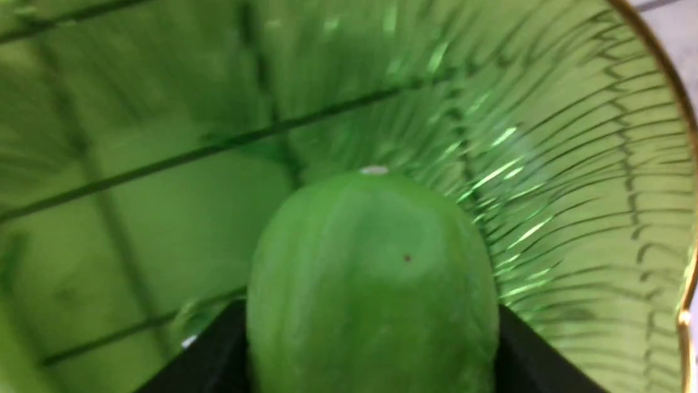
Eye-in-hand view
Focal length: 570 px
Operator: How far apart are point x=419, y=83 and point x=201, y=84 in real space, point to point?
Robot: 5.5 centimeters.
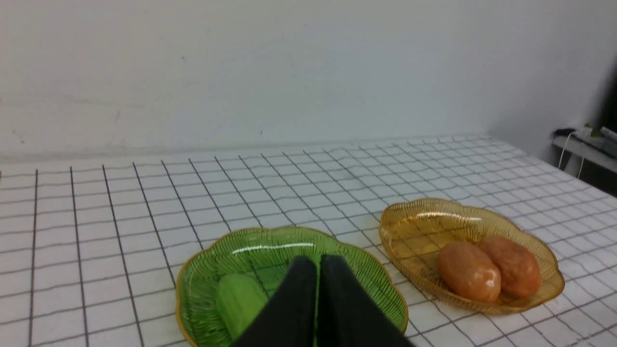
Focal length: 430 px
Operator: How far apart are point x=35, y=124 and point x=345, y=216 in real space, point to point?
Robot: 51.3 centimeters.
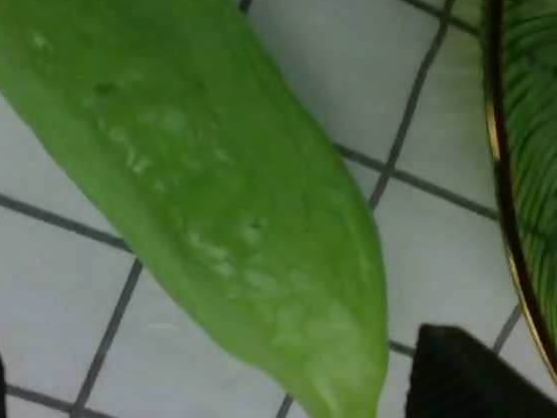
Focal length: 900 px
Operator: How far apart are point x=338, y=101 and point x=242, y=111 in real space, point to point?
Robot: 5.1 centimeters.
